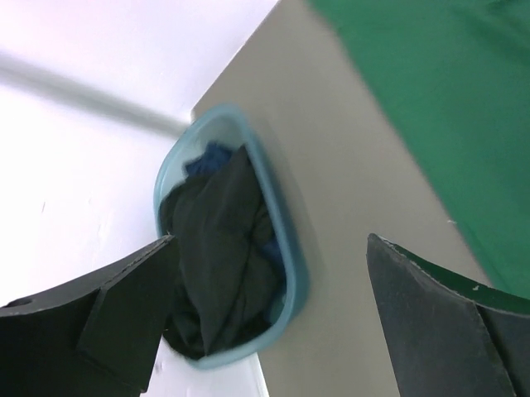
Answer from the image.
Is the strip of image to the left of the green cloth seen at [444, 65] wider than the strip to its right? Yes
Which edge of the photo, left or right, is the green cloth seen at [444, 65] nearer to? Right
